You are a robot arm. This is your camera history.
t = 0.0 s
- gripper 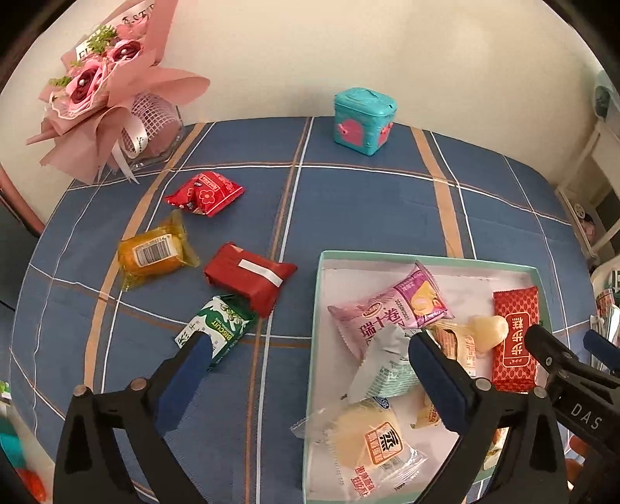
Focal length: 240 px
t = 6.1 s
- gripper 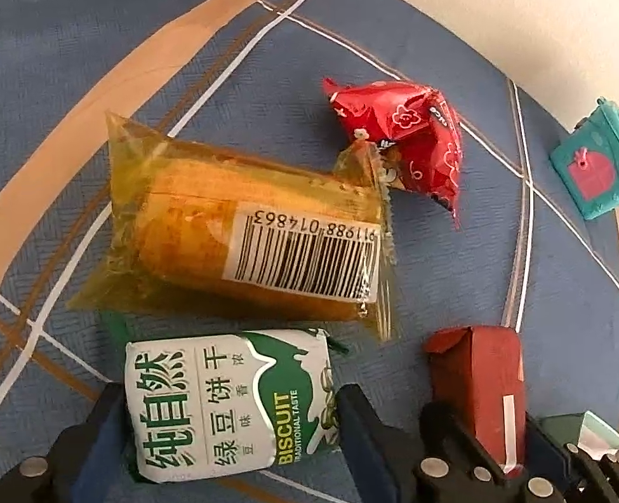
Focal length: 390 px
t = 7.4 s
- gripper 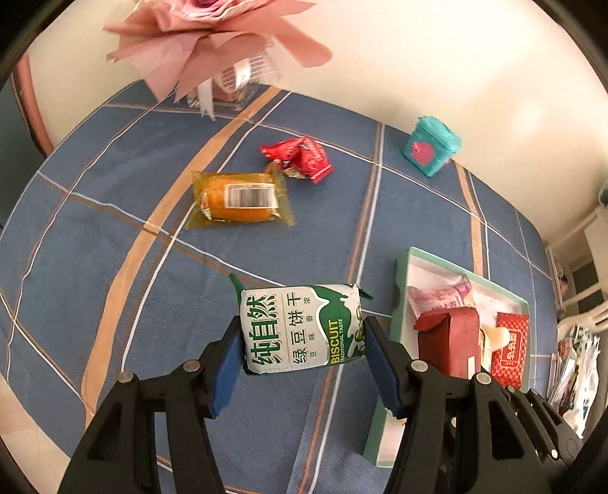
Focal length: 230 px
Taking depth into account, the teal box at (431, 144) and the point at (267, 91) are 32.6 cm apart.
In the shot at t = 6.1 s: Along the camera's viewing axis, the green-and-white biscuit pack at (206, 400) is 9.6 cm out.
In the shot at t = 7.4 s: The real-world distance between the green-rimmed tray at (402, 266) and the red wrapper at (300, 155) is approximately 16.9 cm.
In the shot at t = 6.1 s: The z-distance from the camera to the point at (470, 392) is 14.7 cm.
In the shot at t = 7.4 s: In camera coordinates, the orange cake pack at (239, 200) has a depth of 21.1 cm.
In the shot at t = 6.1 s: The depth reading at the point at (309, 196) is 12.0 cm.
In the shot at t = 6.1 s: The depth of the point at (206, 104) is 16.9 cm.
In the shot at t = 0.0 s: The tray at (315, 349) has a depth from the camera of 18.6 cm.
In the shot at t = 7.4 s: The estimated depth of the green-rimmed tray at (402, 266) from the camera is 24.1 cm.
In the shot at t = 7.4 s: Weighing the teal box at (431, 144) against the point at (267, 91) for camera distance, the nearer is the teal box at (431, 144).
